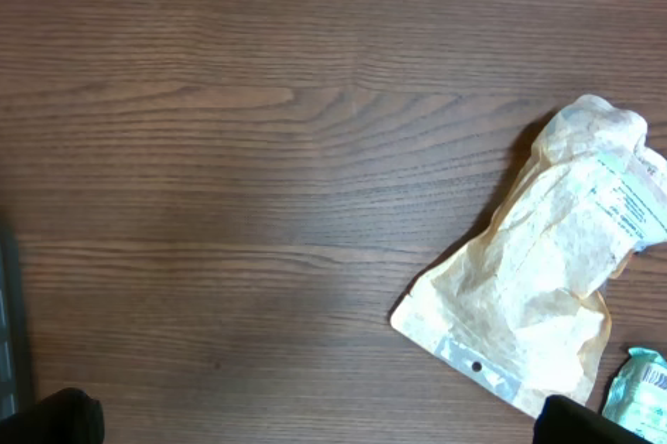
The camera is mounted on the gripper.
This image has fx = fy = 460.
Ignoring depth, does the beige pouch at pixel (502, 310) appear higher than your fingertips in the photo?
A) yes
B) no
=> A
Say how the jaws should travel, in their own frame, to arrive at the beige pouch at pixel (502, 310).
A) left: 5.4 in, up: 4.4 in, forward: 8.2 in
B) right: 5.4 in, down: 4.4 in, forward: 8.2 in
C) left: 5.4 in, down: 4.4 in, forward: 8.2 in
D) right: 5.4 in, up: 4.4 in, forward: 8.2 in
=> B
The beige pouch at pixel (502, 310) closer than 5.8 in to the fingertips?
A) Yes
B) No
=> B
